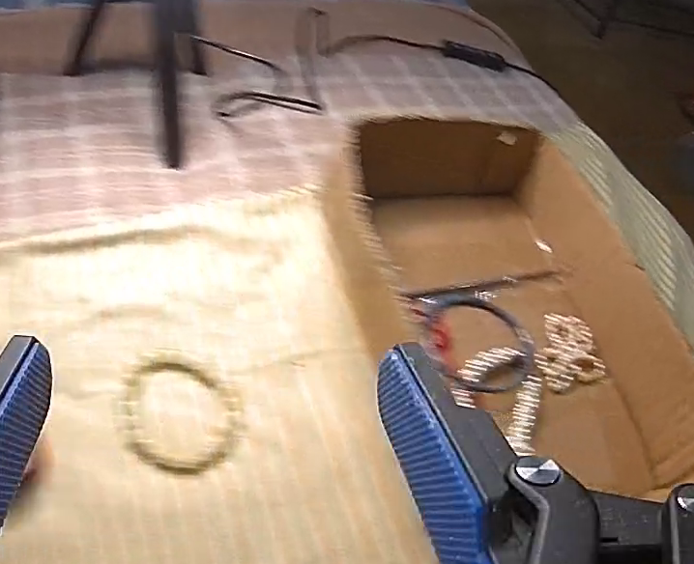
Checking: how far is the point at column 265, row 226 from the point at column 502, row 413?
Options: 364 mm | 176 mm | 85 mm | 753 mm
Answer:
176 mm
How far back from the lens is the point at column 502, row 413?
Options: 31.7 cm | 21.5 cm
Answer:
31.7 cm
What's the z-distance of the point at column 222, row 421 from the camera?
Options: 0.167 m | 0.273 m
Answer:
0.273 m
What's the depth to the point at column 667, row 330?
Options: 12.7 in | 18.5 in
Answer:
12.7 in
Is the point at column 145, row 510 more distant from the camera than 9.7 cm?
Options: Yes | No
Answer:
Yes
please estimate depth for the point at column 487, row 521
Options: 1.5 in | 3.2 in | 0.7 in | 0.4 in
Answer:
3.2 in
